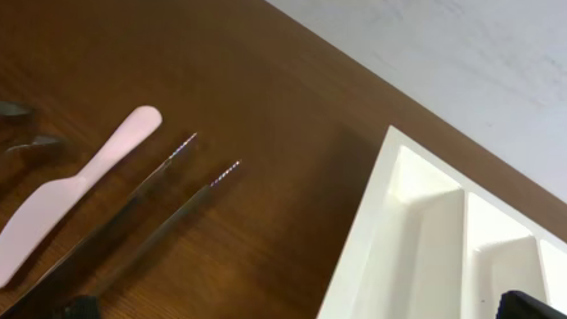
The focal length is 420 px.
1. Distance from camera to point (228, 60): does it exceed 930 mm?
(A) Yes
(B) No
B
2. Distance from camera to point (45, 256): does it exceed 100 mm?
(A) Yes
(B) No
A
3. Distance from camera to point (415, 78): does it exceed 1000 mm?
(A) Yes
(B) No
B
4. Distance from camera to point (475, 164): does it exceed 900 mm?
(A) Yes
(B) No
B
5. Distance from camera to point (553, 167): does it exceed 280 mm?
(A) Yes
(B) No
A
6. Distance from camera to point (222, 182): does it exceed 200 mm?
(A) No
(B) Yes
B
